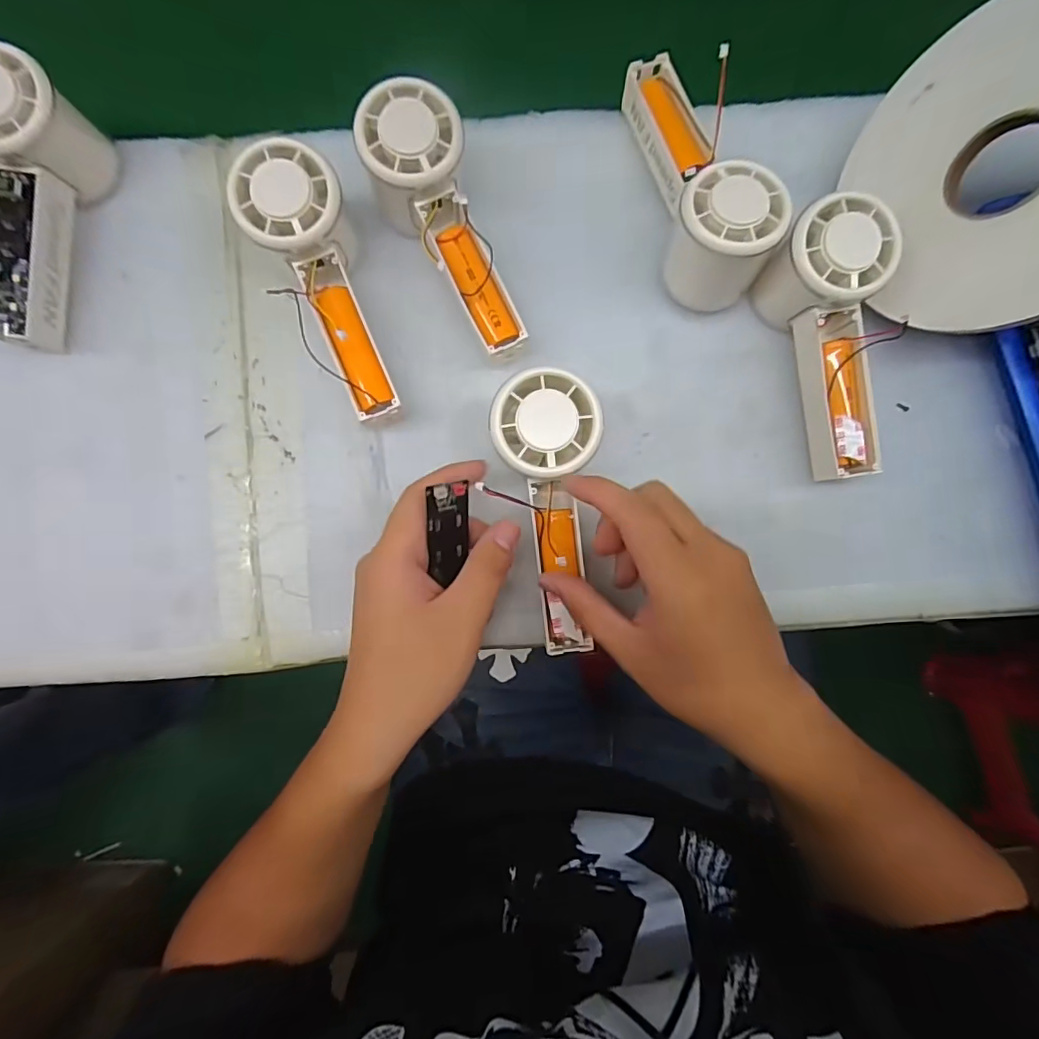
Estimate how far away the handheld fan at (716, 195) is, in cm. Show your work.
Edges: (667, 52), (728, 308)
Physical size: about 15.6 cm
Apparent size = sqrt((728 - 667)^2 + (308 - 52)^2) = 263 px
Focal length: about 520 px
Depth = focal length * physical size / apparent size = 520 * 15.6 / 263 = 30.8 cm
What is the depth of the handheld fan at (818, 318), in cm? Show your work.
Edges: (845, 191), (816, 482)
Physical size: about 17.2 cm
Apparent size = sqrt((845 - 816)^2 + (482 - 191)^2) = 292 px
Depth = focal length * physical size / apparent size = 520 * 17.2 / 292 = 30.6 cm
